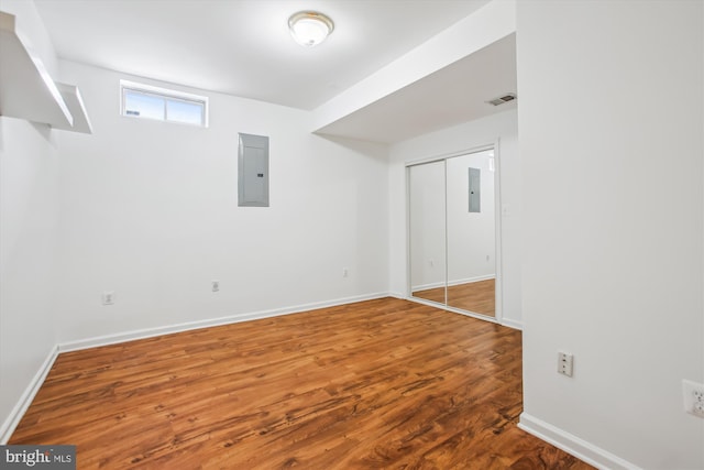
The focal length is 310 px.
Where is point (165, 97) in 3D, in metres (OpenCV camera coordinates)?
(-2.03, -1.50, 3.36)

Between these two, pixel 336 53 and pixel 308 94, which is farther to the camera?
pixel 308 94

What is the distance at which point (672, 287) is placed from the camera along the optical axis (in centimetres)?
120

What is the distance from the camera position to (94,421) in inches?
69.8

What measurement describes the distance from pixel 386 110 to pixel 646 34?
2.37m

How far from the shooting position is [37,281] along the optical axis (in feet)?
7.25

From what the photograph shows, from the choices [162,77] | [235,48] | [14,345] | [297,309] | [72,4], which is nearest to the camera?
[14,345]

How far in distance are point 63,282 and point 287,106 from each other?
3.02 meters

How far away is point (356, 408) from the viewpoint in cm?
187

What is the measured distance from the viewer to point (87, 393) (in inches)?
82.1

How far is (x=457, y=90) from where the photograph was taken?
2.88 m

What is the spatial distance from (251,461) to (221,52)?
9.97 feet

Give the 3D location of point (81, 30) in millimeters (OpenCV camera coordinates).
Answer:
(-2098, -1590, 2393)

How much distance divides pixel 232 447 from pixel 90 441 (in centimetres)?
75

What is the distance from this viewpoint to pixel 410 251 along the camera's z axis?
4.77 metres

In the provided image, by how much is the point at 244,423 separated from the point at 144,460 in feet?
1.55

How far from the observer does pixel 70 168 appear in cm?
284

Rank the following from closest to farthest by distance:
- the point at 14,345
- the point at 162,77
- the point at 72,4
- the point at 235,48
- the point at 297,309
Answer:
1. the point at 14,345
2. the point at 72,4
3. the point at 235,48
4. the point at 162,77
5. the point at 297,309

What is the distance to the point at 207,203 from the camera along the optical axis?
137 inches

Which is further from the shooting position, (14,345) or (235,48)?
(235,48)

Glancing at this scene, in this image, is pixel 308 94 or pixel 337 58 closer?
pixel 337 58

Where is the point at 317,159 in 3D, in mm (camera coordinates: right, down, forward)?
(-481, -1054, 4277)

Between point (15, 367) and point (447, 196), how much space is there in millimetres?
4340
